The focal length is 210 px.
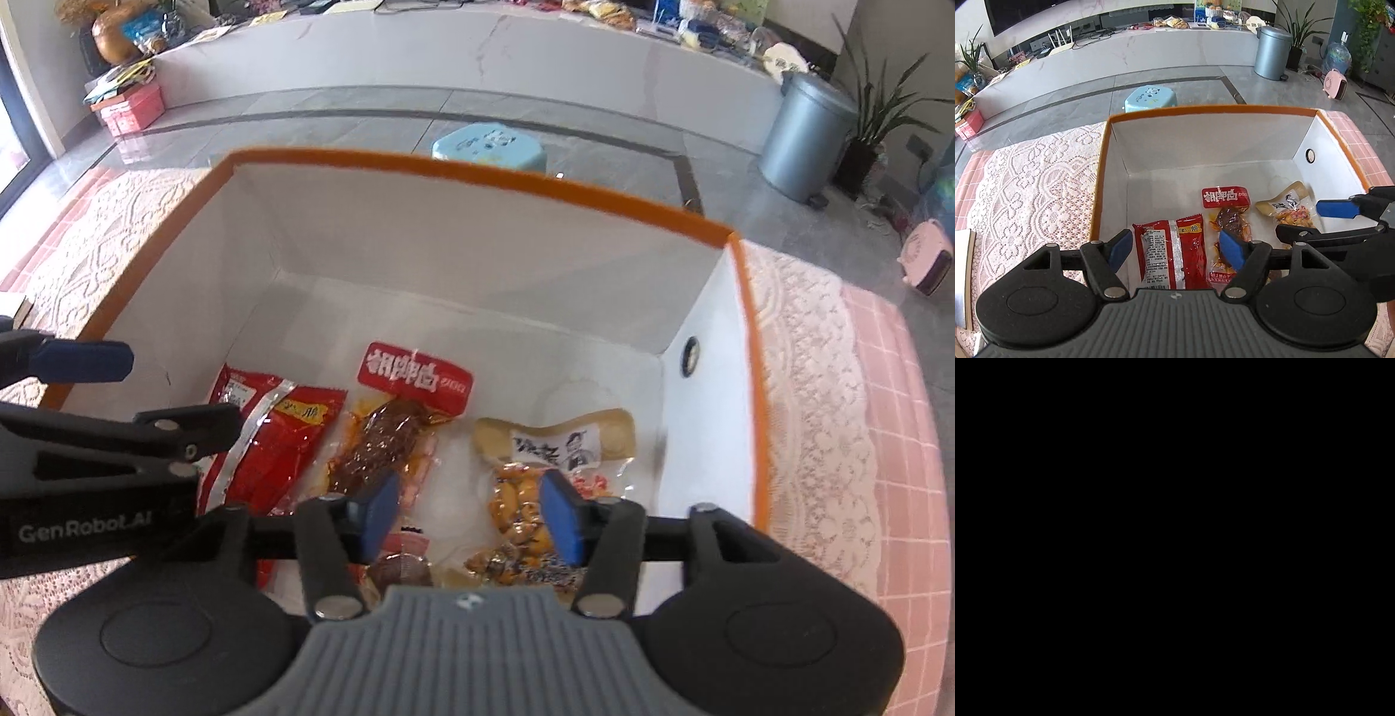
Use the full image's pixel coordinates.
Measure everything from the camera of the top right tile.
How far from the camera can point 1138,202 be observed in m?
0.285

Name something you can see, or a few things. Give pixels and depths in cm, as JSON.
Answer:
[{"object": "red packet", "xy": [1171, 253], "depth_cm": 22.6}, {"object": "orange-rimmed white box", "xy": [1103, 176], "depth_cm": 19.0}, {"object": "braised-meat packet", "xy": [1227, 220], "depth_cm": 25.7}]

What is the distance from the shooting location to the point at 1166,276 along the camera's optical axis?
0.212m

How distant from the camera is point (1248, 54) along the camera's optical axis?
4.276ft

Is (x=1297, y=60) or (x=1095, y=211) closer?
(x=1095, y=211)

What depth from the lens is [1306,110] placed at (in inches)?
9.31

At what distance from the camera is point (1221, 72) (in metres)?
1.330

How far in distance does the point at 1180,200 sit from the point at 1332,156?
0.229m

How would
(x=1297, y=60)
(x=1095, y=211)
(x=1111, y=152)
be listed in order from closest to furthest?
(x=1095, y=211)
(x=1111, y=152)
(x=1297, y=60)

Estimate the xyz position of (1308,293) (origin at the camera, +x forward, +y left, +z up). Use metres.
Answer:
(0.051, -0.045, -0.037)

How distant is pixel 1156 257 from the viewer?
224 mm

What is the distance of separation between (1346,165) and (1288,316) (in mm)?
248

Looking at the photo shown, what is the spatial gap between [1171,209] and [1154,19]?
1.657 meters

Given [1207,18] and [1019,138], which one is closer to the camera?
[1019,138]

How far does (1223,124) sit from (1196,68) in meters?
1.379

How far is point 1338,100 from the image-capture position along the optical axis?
1.202 metres

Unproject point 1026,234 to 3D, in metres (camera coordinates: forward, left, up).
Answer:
(0.259, 0.242, -0.082)

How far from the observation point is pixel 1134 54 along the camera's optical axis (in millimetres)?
1241
